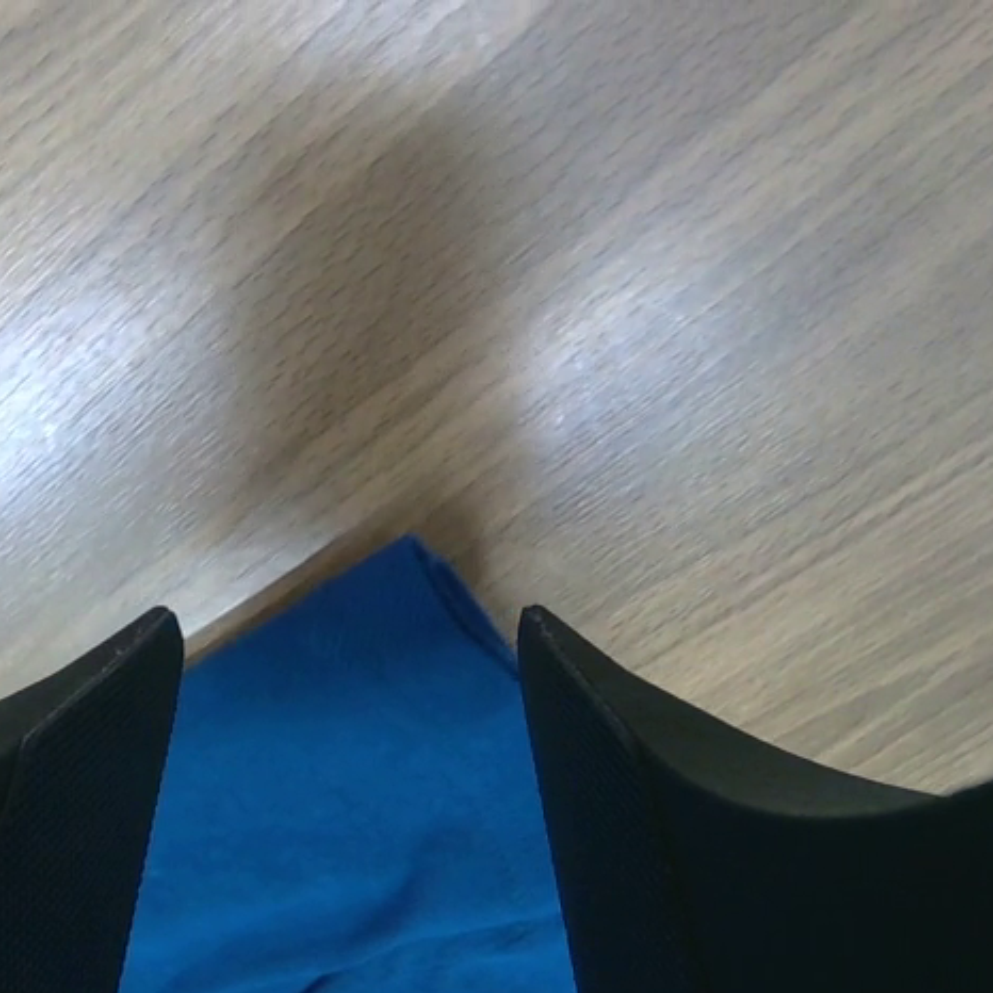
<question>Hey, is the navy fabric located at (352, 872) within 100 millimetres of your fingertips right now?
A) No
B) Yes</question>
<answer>B</answer>
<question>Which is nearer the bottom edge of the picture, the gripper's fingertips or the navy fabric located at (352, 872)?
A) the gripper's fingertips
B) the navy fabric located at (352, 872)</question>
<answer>B</answer>
